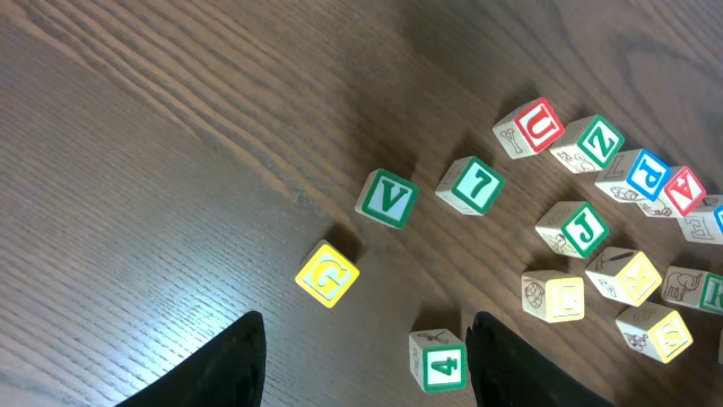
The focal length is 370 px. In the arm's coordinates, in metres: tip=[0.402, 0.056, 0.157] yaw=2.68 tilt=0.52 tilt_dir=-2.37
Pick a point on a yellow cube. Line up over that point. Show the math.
Yellow cube: pixel (328, 276)
Where the gripper would land: (321, 264)
Offset right in the image ≈ 0.004 m
Offset up in the image ≈ -0.008 m
Image right, in the arm's axes = (cos(yaw), sin(yaw)) = (cos(2.68), sin(2.68)) = (-0.895, 0.445)
Image up, in the arm's axes = (-sin(yaw), cos(yaw)) = (-0.445, -0.895)
Move = offset right × image right + offset up × image up = 0.004 × (-0.895, 0.445) + (-0.008) × (-0.445, -0.895) = (0.000, 0.009) m
Goal = tip + move = (0.402, 0.056) + (0.000, 0.009) = (0.402, 0.065) m
Distance to move = √(0.000² + 0.009²) = 0.009 m
Lined up already (within 0.02 m)? 0.009 < 0.02, so yes
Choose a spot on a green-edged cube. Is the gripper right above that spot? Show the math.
Green-edged cube: pixel (470, 185)
Where the gripper would land: (321, 264)
Offset right in the image ≈ 0.098 m
Offset up in the image ≈ 0.051 m
Image right, in the arm's axes = (cos(yaw), sin(yaw)) = (cos(2.68), sin(2.68)) = (-0.895, 0.445)
Image up, in the arm's axes = (-sin(yaw), cos(yaw)) = (-0.445, -0.895)
Move = offset right × image right + offset up × image up = 0.098 × (-0.895, 0.445) + 0.051 × (-0.445, -0.895) = (-0.110, -0.002) m
Goal = tip + move = (0.402, 0.056) + (-0.110, -0.002) = (0.292, 0.054) m
Distance to move = √((-0.110)² + (-0.002)²) = 0.110 m
Lined up (within 0.02 m)? 0.110 ≥ 0.02, so no
